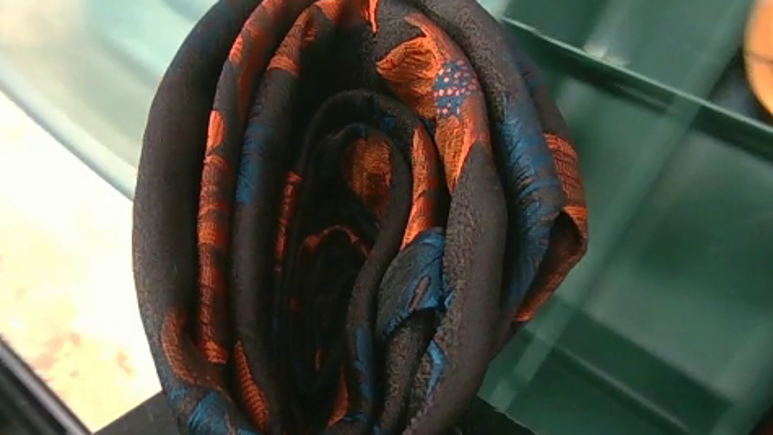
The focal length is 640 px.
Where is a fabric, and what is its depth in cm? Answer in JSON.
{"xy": [358, 206], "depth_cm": 10.2}
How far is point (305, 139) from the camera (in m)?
0.094
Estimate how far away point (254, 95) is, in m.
0.088
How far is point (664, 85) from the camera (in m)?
0.244
